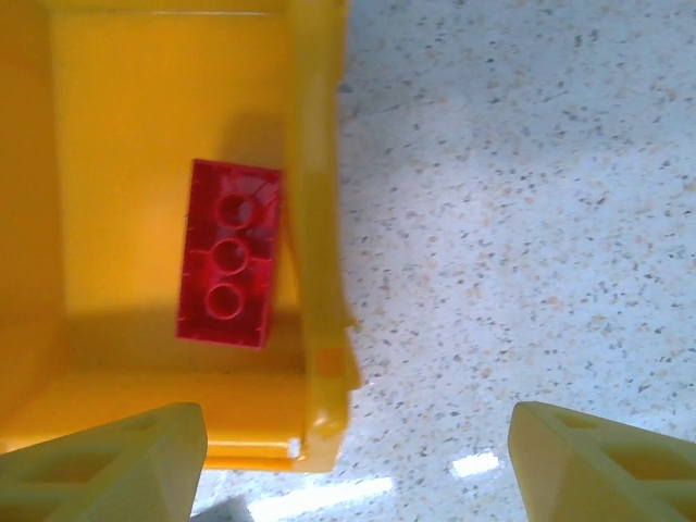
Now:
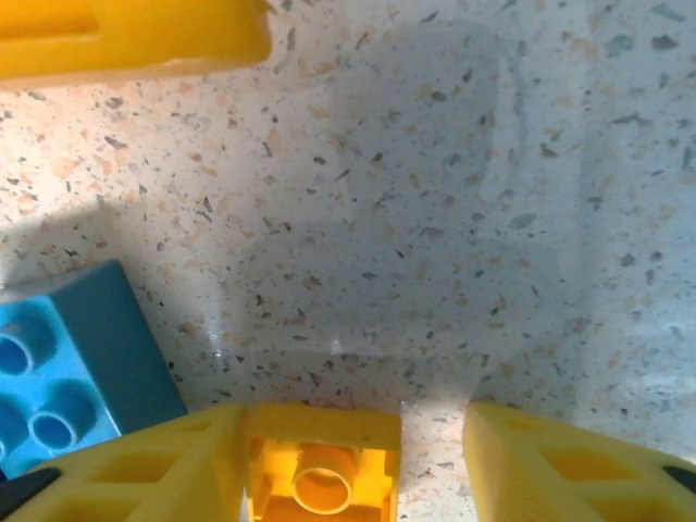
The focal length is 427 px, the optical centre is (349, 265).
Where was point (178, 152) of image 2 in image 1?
[267, 473]
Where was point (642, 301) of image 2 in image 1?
[475, 506]
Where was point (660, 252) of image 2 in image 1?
[476, 485]
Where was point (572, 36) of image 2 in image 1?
[422, 415]
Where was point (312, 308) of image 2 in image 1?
out of view
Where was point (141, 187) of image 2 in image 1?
[249, 490]
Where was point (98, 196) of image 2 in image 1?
[228, 496]
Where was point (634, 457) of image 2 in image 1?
on the gripper
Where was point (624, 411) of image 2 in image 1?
out of view
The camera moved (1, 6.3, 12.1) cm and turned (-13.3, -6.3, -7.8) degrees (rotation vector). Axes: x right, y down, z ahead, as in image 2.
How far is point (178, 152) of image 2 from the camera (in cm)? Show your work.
In image 1: (267, 473)
Lens distortion: small
Without the rotation = (267, 473) rotated by (13.3, 6.3, 7.8) degrees = (301, 350)
Disparity in y = 350 - 152 = 198 px
Pixels from centre = 350 - 265 = 85 px
Depth = (focal length × move down - pixels from centre × move ahead) / disparity = (427 × 6.3 - 85 × 12.1) / 198 = (2690.1 - 1028.5) / 198 = 1661.6 / 198 = 8.4 cm
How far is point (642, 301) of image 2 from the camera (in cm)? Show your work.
In image 1: (475, 506)
Lens distortion: small
Without the rotation = (475, 506) rotated by (13.3, 6.3, 7.8) degrees = (487, 411)
Disparity in x = 487 - 642 = -155 px
Pixels from centre = 487 - 349 = 138 px
Depth = (focal length × move right - pixels from centre × move ahead) / disparity = (427 × 1 - 138 × 12.1) / (-155) = (427 - 1669.8) / (-155) = -1242.8 / (-155) = 8.0 cm
